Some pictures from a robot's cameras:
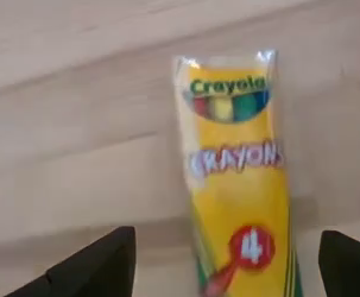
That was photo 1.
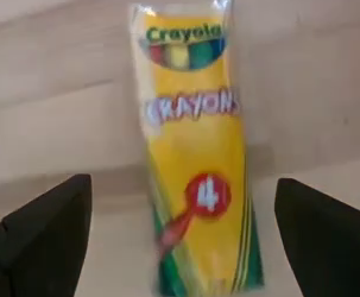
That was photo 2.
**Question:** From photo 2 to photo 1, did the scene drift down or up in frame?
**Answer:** Down.

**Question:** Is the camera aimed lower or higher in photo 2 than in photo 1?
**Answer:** Lower.

